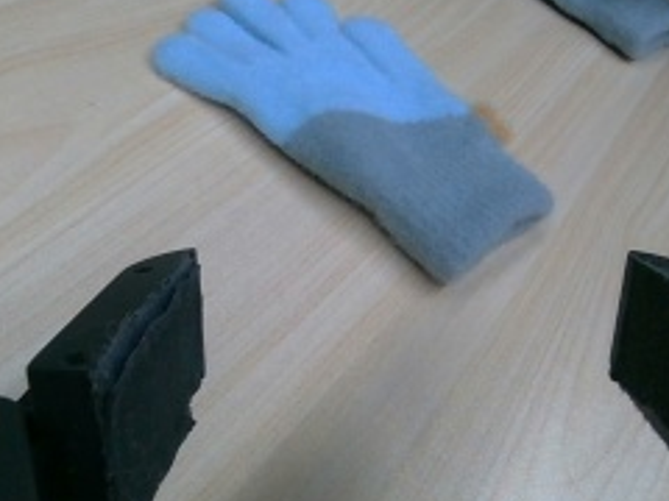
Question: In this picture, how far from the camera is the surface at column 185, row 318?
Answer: 92 mm

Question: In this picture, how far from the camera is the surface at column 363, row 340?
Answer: 160 mm

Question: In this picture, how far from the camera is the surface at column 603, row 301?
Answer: 189 mm

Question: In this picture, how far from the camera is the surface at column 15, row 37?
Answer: 192 mm

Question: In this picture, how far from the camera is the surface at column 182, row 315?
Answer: 91 mm

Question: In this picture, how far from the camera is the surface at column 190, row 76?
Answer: 195 mm

